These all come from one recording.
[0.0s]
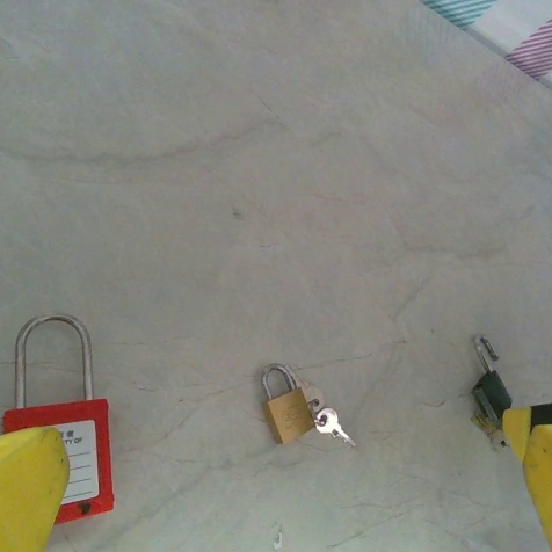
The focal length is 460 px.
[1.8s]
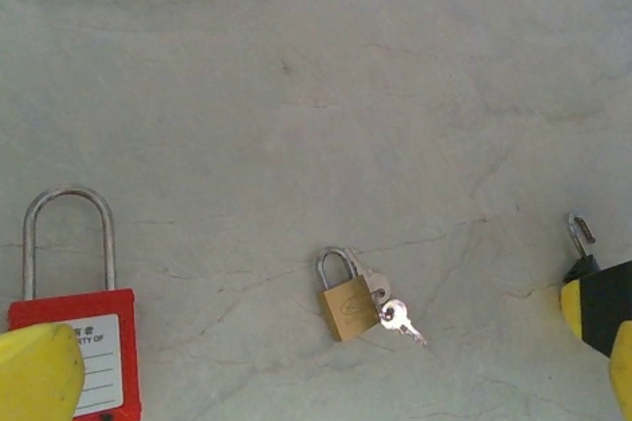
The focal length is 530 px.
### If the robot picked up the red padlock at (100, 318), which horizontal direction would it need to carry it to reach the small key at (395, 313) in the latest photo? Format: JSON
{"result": "right"}

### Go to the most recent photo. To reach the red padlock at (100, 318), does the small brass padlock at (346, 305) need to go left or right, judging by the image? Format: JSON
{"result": "left"}

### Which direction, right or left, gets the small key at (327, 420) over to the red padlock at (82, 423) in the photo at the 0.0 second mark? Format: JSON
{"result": "left"}

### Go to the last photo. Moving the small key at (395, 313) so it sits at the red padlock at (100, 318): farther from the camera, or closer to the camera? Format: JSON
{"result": "closer"}

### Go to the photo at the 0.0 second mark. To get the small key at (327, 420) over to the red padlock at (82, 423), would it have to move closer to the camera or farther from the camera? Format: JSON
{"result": "closer"}

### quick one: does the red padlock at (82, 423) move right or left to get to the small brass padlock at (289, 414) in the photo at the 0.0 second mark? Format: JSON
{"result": "right"}

